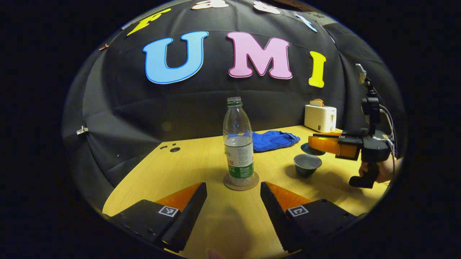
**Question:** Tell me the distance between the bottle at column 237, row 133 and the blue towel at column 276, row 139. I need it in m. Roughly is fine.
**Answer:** Looks like 0.31 m.

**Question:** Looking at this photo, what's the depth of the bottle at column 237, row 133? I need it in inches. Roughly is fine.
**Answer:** Somewhere near 8 in.

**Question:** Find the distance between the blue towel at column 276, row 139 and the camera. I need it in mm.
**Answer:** 459 mm from the camera.

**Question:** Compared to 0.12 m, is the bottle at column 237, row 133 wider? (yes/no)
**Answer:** No

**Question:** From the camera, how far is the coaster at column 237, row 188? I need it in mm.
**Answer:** 242 mm.

